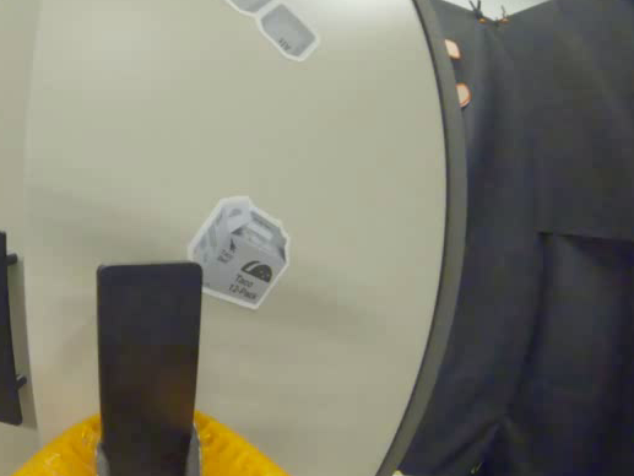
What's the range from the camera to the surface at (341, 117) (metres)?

0.231

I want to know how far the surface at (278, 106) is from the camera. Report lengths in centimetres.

20.9

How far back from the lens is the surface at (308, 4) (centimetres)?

21.8

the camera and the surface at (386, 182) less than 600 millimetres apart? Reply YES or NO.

YES.

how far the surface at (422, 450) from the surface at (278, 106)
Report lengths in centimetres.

115.3

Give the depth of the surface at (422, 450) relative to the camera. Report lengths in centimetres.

99.5

